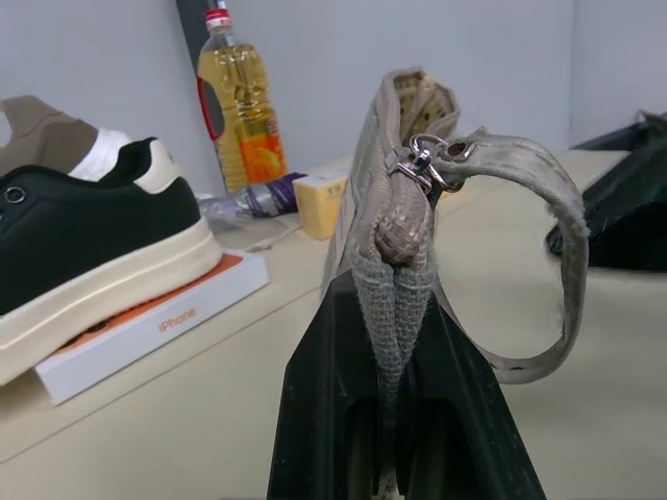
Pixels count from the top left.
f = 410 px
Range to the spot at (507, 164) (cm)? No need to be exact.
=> 6 centimeters or so.
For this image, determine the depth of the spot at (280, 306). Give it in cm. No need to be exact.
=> Roughly 32 centimeters from the viewpoint.
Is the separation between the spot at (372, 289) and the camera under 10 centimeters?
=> Yes
